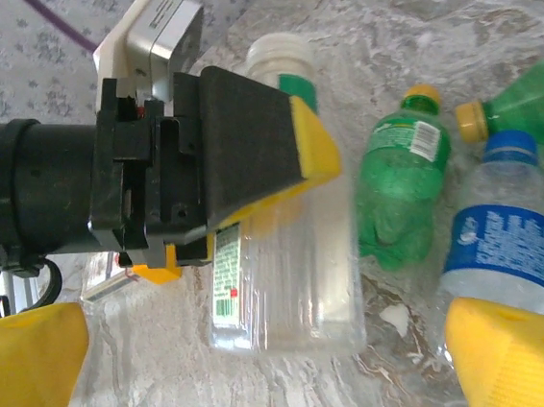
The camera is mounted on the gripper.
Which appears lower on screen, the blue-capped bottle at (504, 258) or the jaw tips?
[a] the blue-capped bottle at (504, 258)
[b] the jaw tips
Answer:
[b] the jaw tips
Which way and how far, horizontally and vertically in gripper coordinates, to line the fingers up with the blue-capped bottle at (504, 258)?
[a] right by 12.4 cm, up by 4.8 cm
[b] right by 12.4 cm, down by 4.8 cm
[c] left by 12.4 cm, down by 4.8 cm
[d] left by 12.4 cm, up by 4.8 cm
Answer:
[b] right by 12.4 cm, down by 4.8 cm
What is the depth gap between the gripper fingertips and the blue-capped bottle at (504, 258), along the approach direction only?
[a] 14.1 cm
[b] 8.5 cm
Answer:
[b] 8.5 cm
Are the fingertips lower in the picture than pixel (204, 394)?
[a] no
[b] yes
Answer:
[a] no
